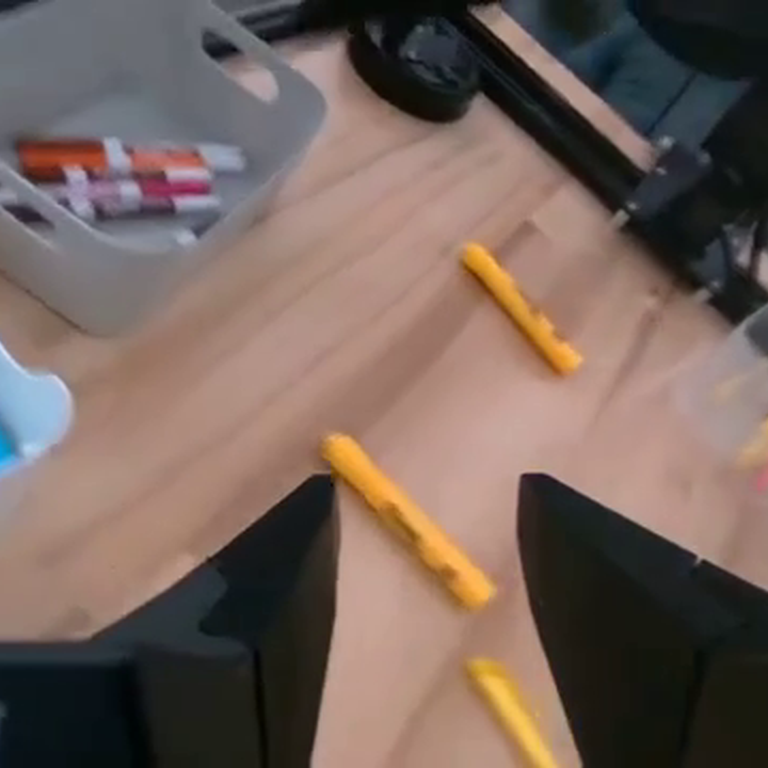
The thin yellow marker at (496, 683) is the target; the vertical direction the grey bin at (88, 67) needs to travel in the image is down.
On the horizontal axis of the image, the gripper is positioned relative to the thin yellow marker at (496, 683) on the left.
In the image, the sideways direction away from the grey bin at (88, 67) for the gripper is right.
